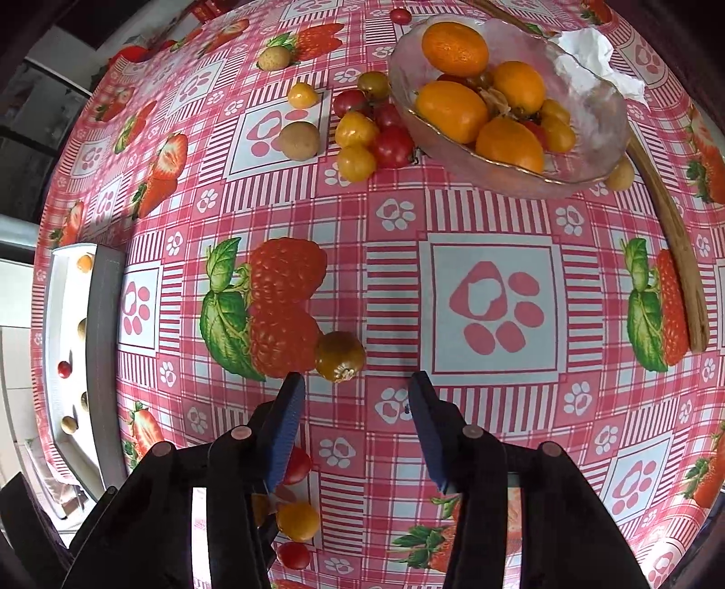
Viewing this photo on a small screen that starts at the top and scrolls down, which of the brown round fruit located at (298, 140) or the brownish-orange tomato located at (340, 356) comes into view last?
the brownish-orange tomato
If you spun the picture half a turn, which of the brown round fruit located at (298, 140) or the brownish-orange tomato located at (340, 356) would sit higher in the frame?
the brownish-orange tomato
